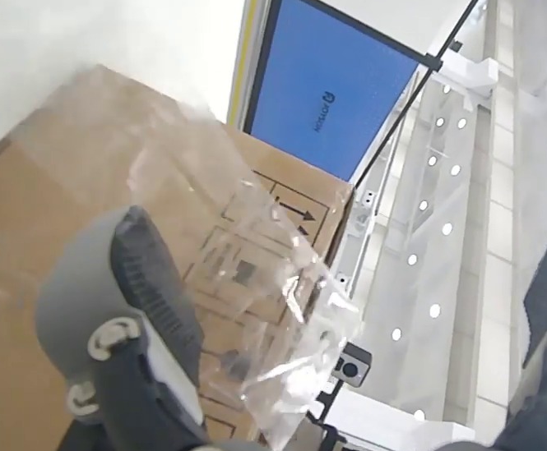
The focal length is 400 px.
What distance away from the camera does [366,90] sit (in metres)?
2.554

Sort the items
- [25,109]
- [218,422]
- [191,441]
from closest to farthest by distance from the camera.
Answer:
[191,441]
[218,422]
[25,109]

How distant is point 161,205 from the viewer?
190mm

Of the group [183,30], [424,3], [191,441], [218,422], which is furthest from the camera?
[424,3]

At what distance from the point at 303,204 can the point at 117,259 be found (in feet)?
0.419

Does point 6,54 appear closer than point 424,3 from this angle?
Yes

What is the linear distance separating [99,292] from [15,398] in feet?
0.259

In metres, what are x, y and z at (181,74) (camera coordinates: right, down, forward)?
(-0.076, -0.126, 0.341)

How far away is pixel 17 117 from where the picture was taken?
0.200m

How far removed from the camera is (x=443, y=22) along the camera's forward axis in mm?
2056

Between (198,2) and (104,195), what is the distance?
0.204m

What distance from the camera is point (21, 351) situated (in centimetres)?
14.7

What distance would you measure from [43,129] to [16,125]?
1.3cm

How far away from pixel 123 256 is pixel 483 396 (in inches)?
215.92

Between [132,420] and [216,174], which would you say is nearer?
[132,420]

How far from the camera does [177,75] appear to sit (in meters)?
0.335

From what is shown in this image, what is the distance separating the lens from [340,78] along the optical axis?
2553 mm

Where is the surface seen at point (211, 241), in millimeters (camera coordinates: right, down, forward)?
(-27, 7, 187)

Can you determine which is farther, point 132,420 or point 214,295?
point 214,295

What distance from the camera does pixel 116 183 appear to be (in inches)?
7.52

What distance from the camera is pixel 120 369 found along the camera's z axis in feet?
0.261

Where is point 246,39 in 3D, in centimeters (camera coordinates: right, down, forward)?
(-17.1, -116.6, 248.9)

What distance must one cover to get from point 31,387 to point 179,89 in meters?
0.269
